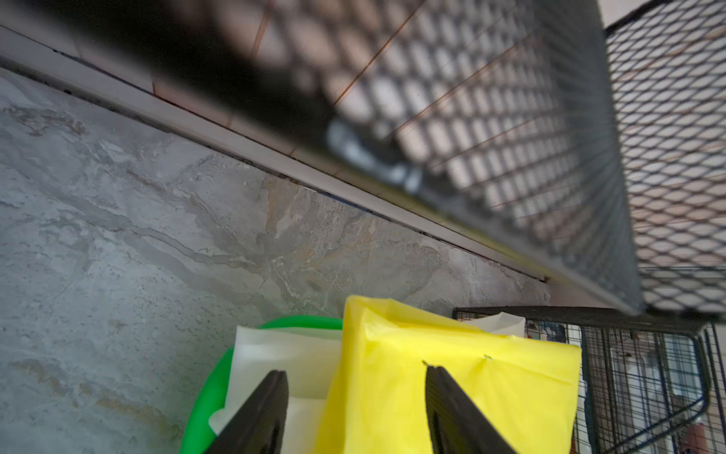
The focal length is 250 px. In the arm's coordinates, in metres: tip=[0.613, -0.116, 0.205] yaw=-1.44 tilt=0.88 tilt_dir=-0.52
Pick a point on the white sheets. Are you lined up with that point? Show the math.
White sheets: pixel (283, 353)
Spot straight below the gripper: (289, 340)
Error right in the picture ≈ -0.004 m
Error up in the picture ≈ -0.007 m
Picture right, in the arm's axes = (cos(yaw), sin(yaw)) = (cos(-1.44), sin(-1.44)) = (0.130, -0.991)
Picture up, in the arm's axes = (-sin(yaw), cos(yaw)) = (0.991, 0.130)
Move = error right · picture right + error up · picture up = -0.004 · (0.130, -0.991) + (-0.007) · (0.991, 0.130) = (-0.007, 0.003) m
Goal = tip + move = (0.613, -0.116) + (-0.007, 0.003) = (0.606, -0.113) m
Length of the move = √((-0.007)² + 0.003²) = 0.008 m
Lined up (within 0.02 m)? 0.008 < 0.02, so yes
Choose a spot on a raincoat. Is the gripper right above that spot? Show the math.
Raincoat: pixel (507, 401)
Spot straight below the gripper: (289, 340)
Error right in the picture ≈ 0.163 m
Error up in the picture ≈ -0.056 m
Picture right, in the arm's axes = (cos(yaw), sin(yaw)) = (cos(-1.44), sin(-1.44)) = (0.130, -0.991)
Picture up, in the arm's axes = (-sin(yaw), cos(yaw)) = (0.991, 0.130)
Move = error right · picture right + error up · picture up = 0.163 · (0.130, -0.991) + (-0.056) · (0.991, 0.130) = (-0.034, -0.169) m
Goal = tip + move = (0.613, -0.116) + (-0.034, -0.169) = (0.579, -0.285) m
Length of the move = √((-0.034)² + (-0.169)²) = 0.172 m
Lined up (within 0.02 m)? 0.172 ≥ 0.02, so no
